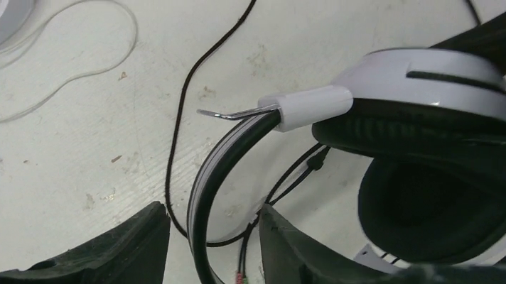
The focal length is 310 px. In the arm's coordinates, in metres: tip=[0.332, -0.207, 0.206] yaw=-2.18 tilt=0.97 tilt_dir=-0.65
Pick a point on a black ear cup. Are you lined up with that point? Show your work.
Black ear cup: pixel (433, 220)
Where the gripper would land if lowered straight down: (211, 208)
Offset right in the picture ≈ 0.138 m
Offset up in the picture ≈ -0.007 m
Picture right, in the arm's axes = (cos(yaw), sin(yaw)) = (cos(-2.18), sin(-2.18)) = (-0.572, -0.820)
Picture up, in the arm's axes = (-sin(yaw), cos(yaw)) = (0.820, -0.572)
Move = offset right × picture right + offset up × picture up = 0.138 × (-0.572, -0.820) + (-0.007) × (0.820, -0.572) = (-0.085, -0.109) m
Goal = tip + move = (0.332, -0.207) + (-0.085, -0.109) = (0.247, -0.316) m
Length of the move = √((-0.085)² + (-0.109)²) = 0.138 m
Lined up (within 0.02 m)? 0.138 ≥ 0.02, so no
